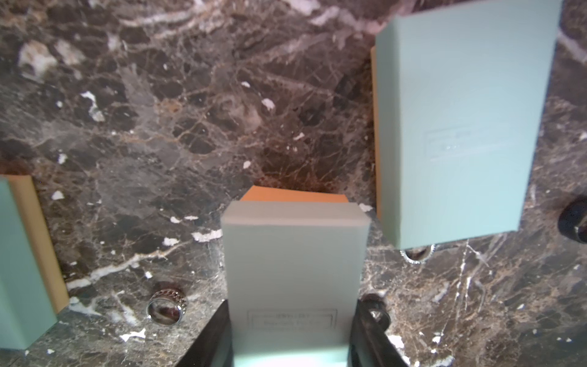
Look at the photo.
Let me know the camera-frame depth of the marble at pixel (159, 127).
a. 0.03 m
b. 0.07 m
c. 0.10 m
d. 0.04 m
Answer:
c. 0.10 m
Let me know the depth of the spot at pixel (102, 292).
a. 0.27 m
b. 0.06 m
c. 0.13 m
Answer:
c. 0.13 m
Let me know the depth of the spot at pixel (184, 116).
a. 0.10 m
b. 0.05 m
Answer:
a. 0.10 m
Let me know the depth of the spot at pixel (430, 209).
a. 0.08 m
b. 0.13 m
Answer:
a. 0.08 m
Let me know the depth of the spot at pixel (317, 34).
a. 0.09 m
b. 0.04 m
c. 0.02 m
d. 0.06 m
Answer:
a. 0.09 m
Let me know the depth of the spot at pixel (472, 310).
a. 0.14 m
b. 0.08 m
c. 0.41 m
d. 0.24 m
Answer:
a. 0.14 m
